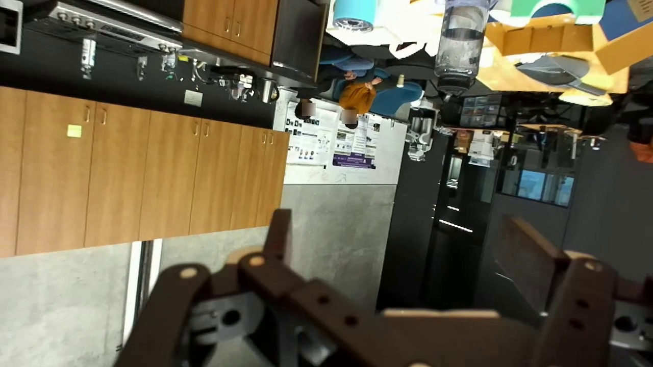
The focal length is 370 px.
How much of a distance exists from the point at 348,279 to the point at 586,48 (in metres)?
4.731

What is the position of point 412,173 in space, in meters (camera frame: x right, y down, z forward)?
(1.345, -0.164, 5.848)

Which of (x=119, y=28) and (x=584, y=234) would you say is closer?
(x=119, y=28)

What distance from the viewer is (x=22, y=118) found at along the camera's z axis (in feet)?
7.835

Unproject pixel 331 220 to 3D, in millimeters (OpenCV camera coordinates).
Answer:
(65, 488, 4932)

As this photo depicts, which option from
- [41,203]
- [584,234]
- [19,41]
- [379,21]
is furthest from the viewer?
[584,234]

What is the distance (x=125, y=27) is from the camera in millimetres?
2403

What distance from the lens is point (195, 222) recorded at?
3.328 m

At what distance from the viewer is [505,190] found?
204.24 inches

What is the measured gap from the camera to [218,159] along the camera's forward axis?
3389 millimetres

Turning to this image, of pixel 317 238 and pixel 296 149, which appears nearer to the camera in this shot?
pixel 296 149

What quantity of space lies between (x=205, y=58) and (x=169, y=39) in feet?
1.428

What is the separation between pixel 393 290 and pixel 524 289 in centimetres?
619.4

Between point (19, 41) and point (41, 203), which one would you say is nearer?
point (19, 41)

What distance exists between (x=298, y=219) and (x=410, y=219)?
6.979 ft

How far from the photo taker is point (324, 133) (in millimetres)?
4605

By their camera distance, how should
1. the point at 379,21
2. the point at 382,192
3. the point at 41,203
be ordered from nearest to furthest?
the point at 379,21 → the point at 41,203 → the point at 382,192

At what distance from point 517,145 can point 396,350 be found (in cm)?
564.9

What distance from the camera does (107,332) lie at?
3.298 metres

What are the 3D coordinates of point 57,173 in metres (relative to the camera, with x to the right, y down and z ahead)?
(-1.846, -0.068, 2.571)

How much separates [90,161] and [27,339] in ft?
4.931

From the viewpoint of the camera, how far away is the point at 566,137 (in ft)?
15.228

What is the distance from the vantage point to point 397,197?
5934 millimetres
